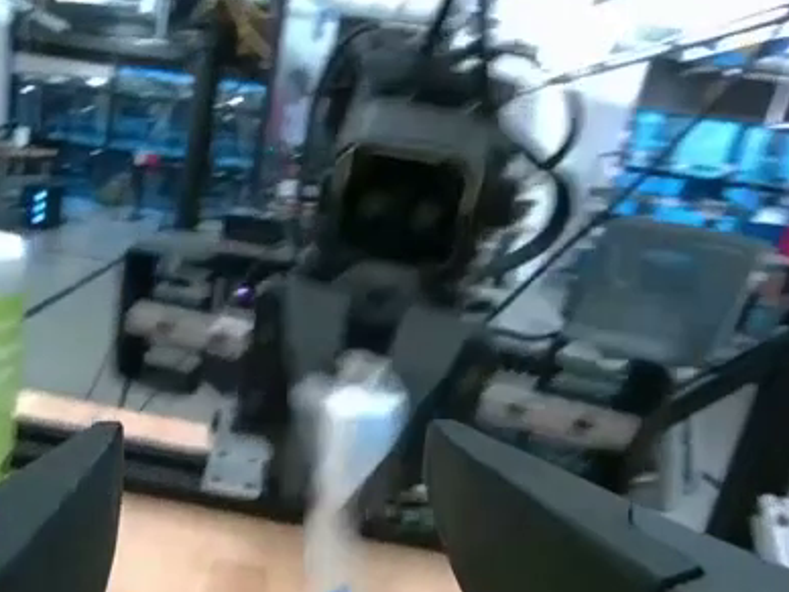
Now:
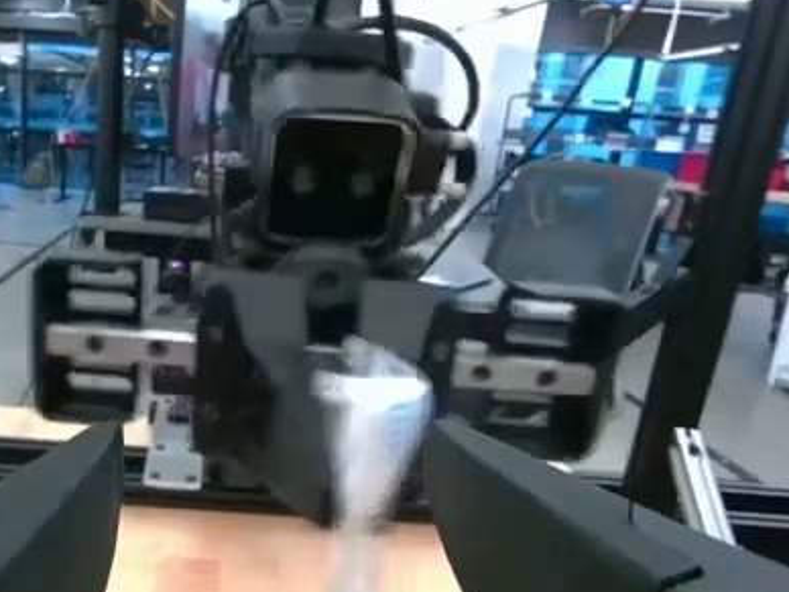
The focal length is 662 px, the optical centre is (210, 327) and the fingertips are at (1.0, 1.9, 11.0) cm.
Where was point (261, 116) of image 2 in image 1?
[345, 140]
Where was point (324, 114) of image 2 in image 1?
[403, 144]
